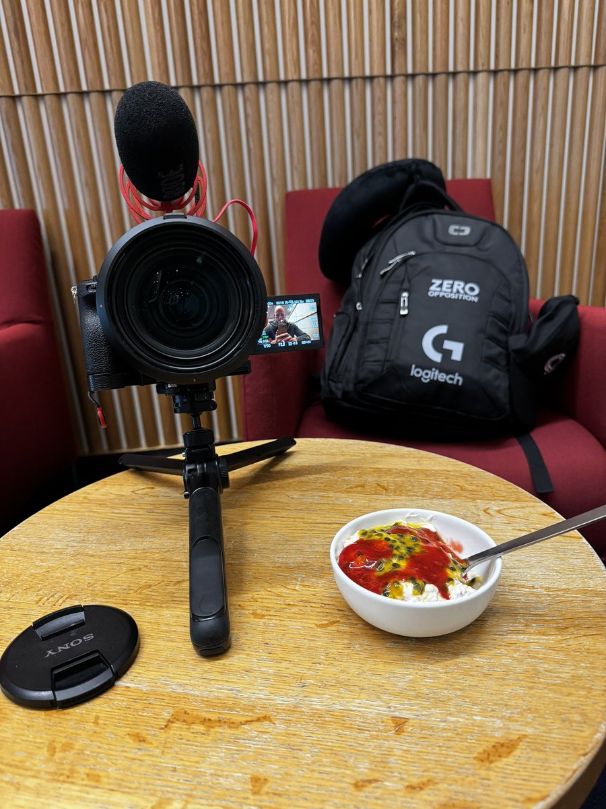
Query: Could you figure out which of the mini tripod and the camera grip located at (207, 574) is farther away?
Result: The mini tripod.
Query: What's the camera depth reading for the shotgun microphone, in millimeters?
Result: 478 millimeters.
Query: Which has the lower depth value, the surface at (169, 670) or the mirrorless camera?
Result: The surface at (169, 670).
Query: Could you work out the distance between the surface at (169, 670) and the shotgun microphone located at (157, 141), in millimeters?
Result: 358 millimeters.
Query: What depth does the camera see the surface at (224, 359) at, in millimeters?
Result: 477 millimeters.
